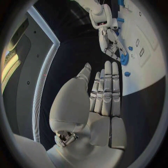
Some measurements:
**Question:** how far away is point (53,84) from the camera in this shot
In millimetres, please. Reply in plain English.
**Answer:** The camera sees point (53,84) at a depth of 1011 mm.

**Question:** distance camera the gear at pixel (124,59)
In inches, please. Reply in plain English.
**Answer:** From where the picture was taken, the gear at pixel (124,59) is about 7.6 in away.

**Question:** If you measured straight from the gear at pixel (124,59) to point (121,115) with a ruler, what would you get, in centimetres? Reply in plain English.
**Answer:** A straight line from the gear at pixel (124,59) to point (121,115) would be 24.3 cm long.

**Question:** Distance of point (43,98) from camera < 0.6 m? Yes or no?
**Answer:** no

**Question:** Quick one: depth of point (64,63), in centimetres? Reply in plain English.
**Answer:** Measured from the camera, point (64,63) is 104.7 cm away.

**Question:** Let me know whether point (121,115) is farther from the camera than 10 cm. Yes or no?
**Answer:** yes

